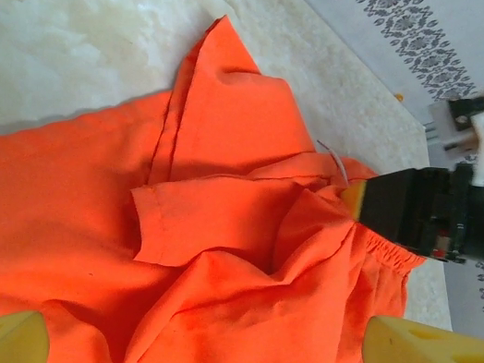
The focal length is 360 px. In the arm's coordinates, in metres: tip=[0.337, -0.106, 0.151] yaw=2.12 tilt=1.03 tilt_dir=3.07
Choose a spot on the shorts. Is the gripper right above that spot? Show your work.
Shorts: pixel (218, 252)
Spot straight below the gripper: (31, 324)
Offset right in the image ≈ 0.100 m
Offset up in the image ≈ 0.044 m
Image right, in the arm's axes = (cos(yaw), sin(yaw)) = (cos(2.12), sin(2.12)) = (-0.522, 0.853)
Image up, in the arm's axes = (-sin(yaw), cos(yaw)) = (-0.853, -0.522)
Move = offset right × image right + offset up × image up = 0.100 × (-0.522, 0.853) + 0.044 × (-0.853, -0.522) = (-0.090, 0.062) m
Goal = tip + move = (0.337, -0.106) + (-0.090, 0.062) = (0.247, -0.044) m
Length of the move = √((-0.090)² + 0.062²) = 0.109 m
Lined up (within 0.02 m)? 0.109 ≥ 0.02, so no
